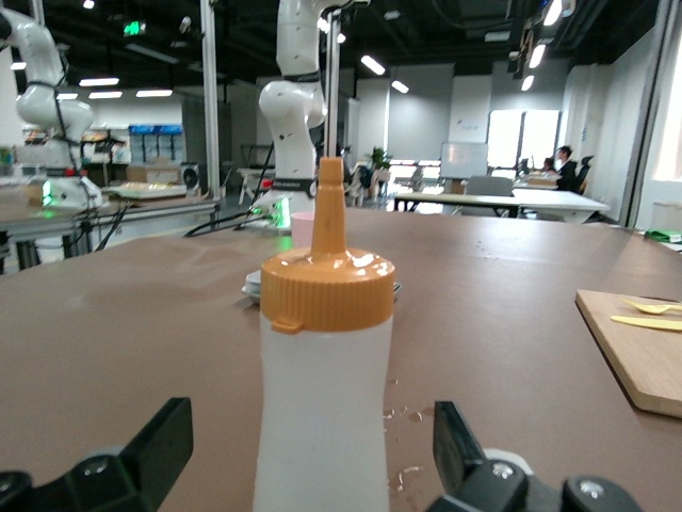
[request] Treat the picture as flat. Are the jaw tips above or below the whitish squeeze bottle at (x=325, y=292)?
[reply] In the picture, the jaw tips are below the whitish squeeze bottle at (x=325, y=292).
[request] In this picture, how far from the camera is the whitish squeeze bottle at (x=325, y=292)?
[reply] Maybe 138 millimeters.
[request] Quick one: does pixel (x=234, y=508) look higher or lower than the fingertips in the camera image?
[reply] Pixel (x=234, y=508) is lower in the camera image.
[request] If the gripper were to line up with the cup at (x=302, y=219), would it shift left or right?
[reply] left
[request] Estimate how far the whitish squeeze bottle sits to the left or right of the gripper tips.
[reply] 5 millimeters right, approximately.
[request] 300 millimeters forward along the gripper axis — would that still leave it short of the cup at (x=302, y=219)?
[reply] Yes
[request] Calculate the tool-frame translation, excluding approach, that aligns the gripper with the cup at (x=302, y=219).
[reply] Shift 42 millimeters left and 66 millimeters up.
